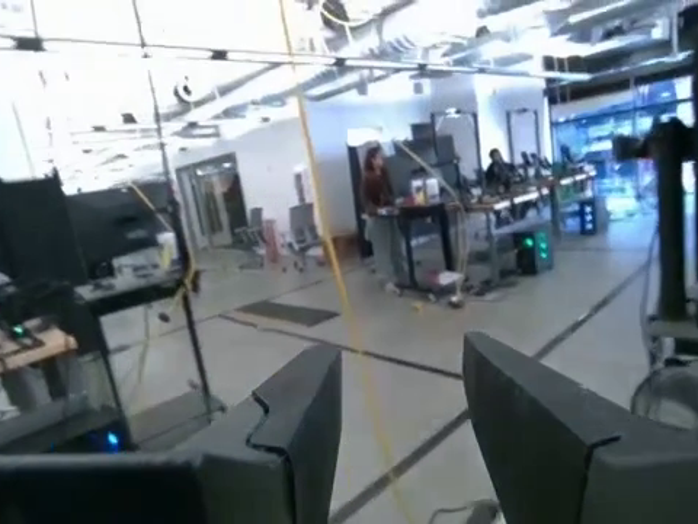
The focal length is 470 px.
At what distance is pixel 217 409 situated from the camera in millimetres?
2786

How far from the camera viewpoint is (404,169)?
4443 millimetres

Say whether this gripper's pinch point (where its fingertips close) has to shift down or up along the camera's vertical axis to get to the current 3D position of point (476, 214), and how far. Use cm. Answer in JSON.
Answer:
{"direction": "up", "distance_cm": 48.7}

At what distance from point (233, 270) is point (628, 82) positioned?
16.912 feet

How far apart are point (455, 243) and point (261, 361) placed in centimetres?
221.6

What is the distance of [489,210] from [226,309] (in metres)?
3.007

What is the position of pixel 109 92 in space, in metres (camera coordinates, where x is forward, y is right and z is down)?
(4.595, -2.330, -1.649)

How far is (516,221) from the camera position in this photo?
4.944 meters

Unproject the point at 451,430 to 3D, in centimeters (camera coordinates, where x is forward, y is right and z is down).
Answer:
(242.1, 53.1, 87.1)

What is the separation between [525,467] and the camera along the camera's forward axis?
2.90 inches

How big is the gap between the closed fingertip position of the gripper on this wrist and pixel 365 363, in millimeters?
3280

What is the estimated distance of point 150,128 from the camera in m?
4.884

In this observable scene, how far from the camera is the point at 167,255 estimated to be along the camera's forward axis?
264.1 cm

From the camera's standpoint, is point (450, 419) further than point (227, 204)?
No

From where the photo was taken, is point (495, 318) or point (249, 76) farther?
point (249, 76)

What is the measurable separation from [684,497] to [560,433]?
0.021 meters

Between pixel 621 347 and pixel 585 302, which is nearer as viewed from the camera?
pixel 621 347

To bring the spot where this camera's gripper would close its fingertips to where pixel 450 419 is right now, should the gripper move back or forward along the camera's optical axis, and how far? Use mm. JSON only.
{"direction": "forward", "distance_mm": 2403}

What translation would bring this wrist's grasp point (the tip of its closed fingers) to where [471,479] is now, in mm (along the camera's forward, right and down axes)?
(1912, 522, 925)

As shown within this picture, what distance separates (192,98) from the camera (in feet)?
18.246

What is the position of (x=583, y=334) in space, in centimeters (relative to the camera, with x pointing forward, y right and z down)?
(328.4, 165.6, 50.8)

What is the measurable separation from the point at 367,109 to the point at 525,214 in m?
2.283

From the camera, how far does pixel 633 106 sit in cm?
515.3

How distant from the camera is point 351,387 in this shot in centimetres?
305.4

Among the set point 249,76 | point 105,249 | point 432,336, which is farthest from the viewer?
point 249,76

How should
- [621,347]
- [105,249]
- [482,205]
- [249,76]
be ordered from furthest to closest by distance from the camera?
1. [249,76]
2. [482,205]
3. [621,347]
4. [105,249]

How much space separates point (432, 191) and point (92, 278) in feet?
9.705
